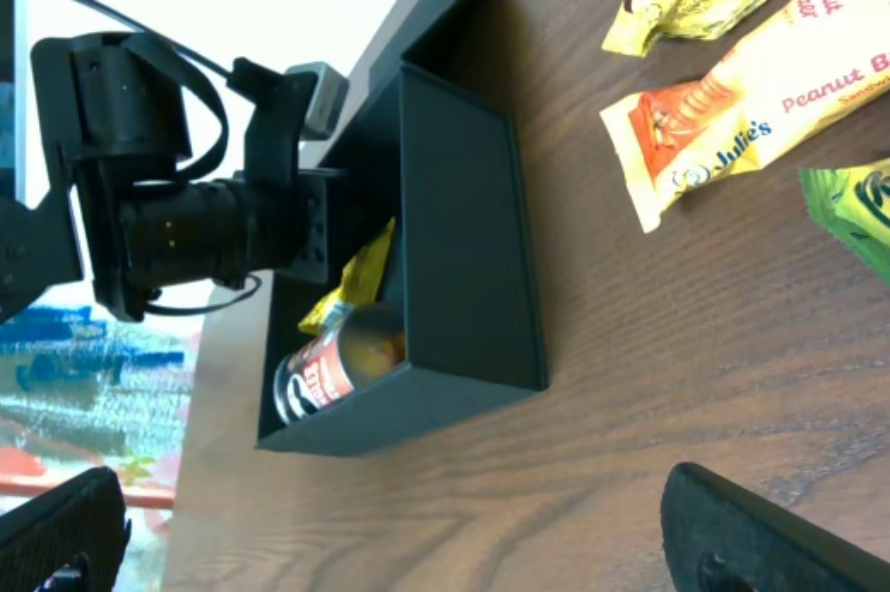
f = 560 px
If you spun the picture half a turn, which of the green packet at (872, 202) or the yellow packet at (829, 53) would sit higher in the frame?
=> the green packet
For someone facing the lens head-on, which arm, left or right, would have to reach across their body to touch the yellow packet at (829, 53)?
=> right
